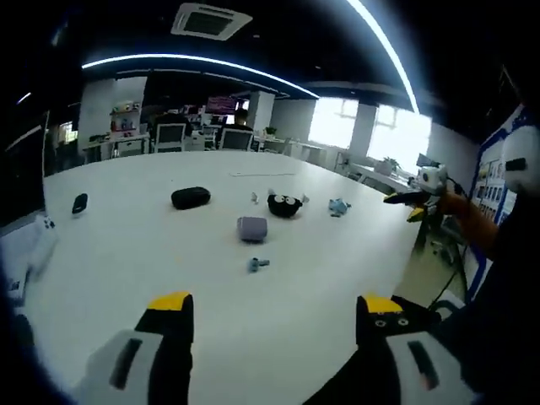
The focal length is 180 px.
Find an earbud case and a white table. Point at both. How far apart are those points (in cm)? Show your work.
Earbud case: at (252, 228), depth ≈ 28.0 cm
White table: at (126, 253), depth ≈ 18.9 cm
Gap in the image plane ≈ 18.5 cm
Depth gap = 28.0 - 18.9 = 9.1 cm
Total distance = √(gap in the image plane² + depth gap²) = √(18.5² + 9.1²) = 20.6 cm
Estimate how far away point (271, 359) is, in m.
0.12
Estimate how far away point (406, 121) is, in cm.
320.7
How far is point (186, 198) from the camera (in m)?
0.34
